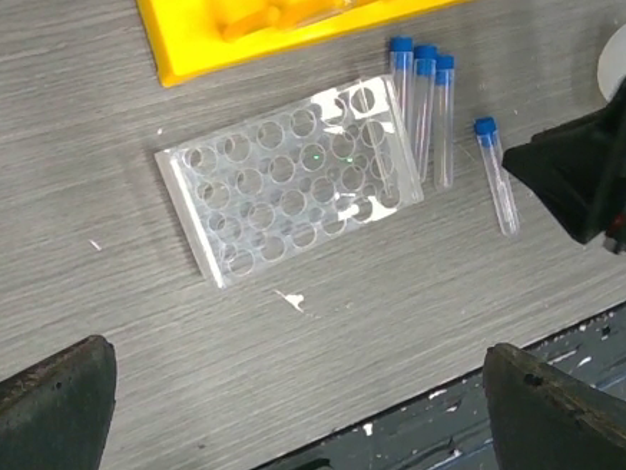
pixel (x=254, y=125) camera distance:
35 centimeters
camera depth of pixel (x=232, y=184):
35 centimeters
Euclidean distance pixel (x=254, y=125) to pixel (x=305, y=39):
5 centimeters
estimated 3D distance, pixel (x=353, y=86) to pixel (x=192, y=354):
18 centimeters
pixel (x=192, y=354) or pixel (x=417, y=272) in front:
pixel (x=192, y=354)
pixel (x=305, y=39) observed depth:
35 centimeters
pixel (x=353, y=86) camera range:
36 centimeters
